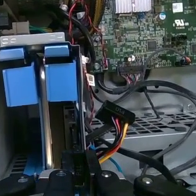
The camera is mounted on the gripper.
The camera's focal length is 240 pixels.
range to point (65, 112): 170 millimeters
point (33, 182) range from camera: 104 millimeters
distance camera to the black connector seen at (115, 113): 165 millimeters
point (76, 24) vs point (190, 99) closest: point (76, 24)
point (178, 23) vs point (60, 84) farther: point (178, 23)
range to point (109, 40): 301 millimeters
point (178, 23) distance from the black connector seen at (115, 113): 203 millimeters
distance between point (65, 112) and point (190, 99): 216 millimeters
